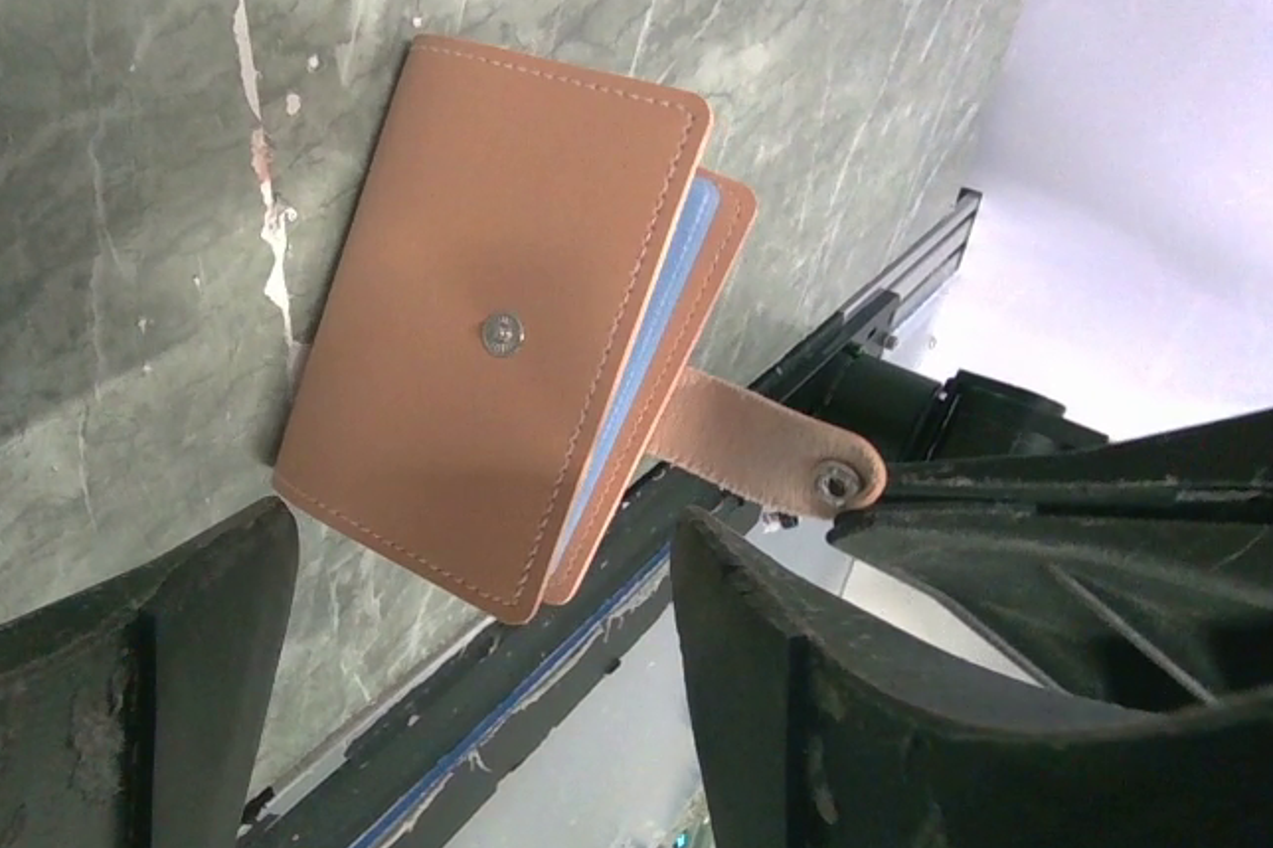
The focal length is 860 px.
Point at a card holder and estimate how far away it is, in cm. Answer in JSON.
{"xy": [544, 240], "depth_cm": 16.7}
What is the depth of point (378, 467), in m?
0.187
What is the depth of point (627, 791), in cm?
59.3
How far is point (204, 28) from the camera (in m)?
0.149
